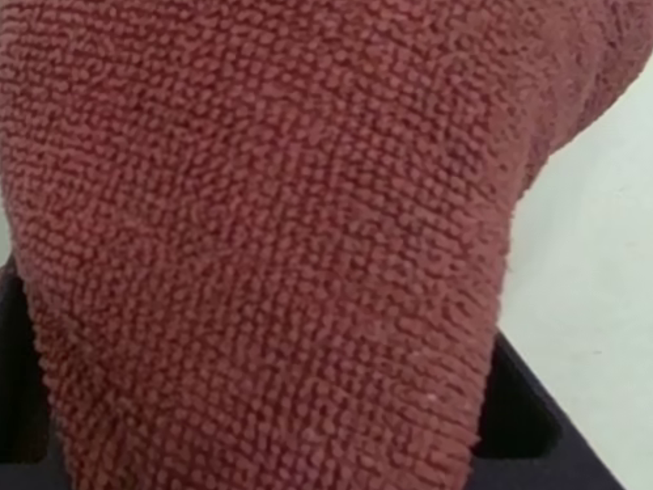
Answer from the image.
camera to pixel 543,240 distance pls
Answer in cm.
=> 18.6 cm
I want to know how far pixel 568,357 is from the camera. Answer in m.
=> 0.181 m
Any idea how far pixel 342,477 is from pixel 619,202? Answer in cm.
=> 13.5 cm
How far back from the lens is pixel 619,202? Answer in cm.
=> 18.8 cm
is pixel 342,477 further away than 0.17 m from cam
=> nope
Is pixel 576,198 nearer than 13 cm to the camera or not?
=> nope
